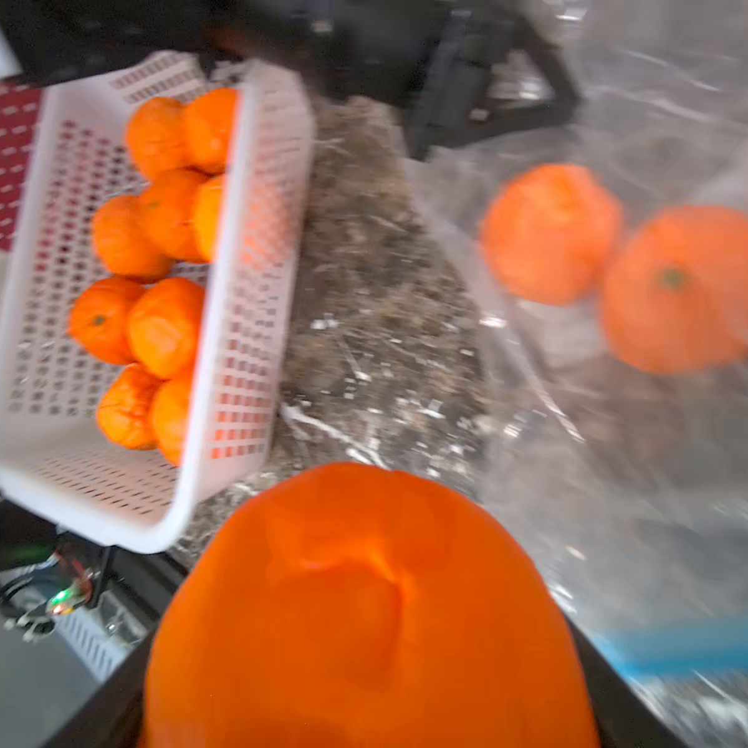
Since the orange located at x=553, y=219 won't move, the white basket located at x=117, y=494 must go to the right in the image to meet it.
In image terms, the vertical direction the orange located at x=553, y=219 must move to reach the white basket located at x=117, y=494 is down.
